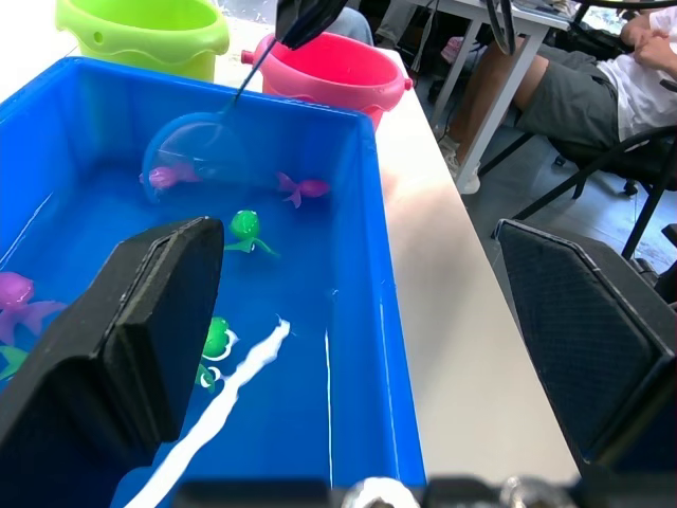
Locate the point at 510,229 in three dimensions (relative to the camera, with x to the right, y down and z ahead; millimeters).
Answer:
(39, -5, 94)

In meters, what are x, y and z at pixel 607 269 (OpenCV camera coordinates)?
(0.044, 0.003, 0.067)

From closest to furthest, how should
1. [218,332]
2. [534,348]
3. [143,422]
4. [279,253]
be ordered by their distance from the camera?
[143,422] < [534,348] < [218,332] < [279,253]

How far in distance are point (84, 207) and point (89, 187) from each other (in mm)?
18

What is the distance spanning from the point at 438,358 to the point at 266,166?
0.167 meters

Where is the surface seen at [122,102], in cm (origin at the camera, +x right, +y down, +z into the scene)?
(-13.4, -9.3, 25.7)

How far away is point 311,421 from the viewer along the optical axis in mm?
186

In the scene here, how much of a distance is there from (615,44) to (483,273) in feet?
4.850

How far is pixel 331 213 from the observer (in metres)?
0.291

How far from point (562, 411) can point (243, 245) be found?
20.3cm

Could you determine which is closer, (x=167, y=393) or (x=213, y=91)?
(x=167, y=393)

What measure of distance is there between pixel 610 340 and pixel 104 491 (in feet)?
0.261

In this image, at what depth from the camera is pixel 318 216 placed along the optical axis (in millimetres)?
290

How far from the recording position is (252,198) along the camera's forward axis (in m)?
0.286

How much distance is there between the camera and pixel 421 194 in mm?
383

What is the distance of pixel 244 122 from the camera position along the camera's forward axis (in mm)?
264

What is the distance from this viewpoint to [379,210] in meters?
0.202

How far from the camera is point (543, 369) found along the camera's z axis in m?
0.079

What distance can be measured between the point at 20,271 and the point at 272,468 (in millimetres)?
157

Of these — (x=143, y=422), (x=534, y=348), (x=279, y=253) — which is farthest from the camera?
(x=279, y=253)

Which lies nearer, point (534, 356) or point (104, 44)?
point (534, 356)

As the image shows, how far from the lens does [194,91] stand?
10.01 inches

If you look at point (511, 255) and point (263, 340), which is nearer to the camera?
point (511, 255)
